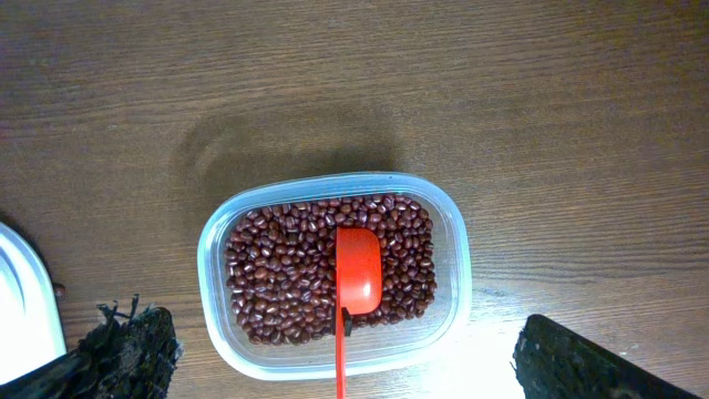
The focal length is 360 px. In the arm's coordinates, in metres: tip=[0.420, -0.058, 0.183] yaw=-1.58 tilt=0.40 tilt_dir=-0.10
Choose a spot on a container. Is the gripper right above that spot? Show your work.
Container: pixel (331, 355)
Where the gripper would land: (344, 250)
Error right in the picture ≈ -0.007 m
Error up in the picture ≈ -0.068 m
Picture right, in the arm's axes = (cos(yaw), sin(yaw)) = (cos(-1.58), sin(-1.58)) = (-0.009, -1.000)
Picture up, in the arm's axes = (-sin(yaw), cos(yaw)) = (1.000, -0.009)
Move = error right × picture right + error up × picture up = -0.007 × (-0.009, -1.000) + (-0.068) × (1.000, -0.009) = (-0.068, 0.008) m
New position = tip + move = (0.420, -0.058) + (-0.068, 0.008) = (0.352, -0.050) m
Distance to move = √((-0.068)² + 0.008²) = 0.068 m
Lined up (within 0.02 m)? 0.068 ≥ 0.02, so no
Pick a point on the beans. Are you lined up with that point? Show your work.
Beans: pixel (281, 272)
Where the gripper would land: (344, 250)
Error right in the picture ≈ -0.039 m
Error up in the picture ≈ -0.015 m
Picture right, in the arm's axes = (cos(yaw), sin(yaw)) = (cos(-1.58), sin(-1.58)) = (-0.009, -1.000)
Picture up, in the arm's axes = (-sin(yaw), cos(yaw)) = (1.000, -0.009)
Move = error right × picture right + error up × picture up = -0.039 × (-0.009, -1.000) + (-0.015) × (1.000, -0.009) = (-0.015, 0.039) m
New position = tip + move = (0.420, -0.058) + (-0.015, 0.039) = (0.405, -0.019) m
Distance to move = √((-0.015)² + 0.039²) = 0.042 m
Lined up (within 0.02 m)? 0.042 ≥ 0.02, so no
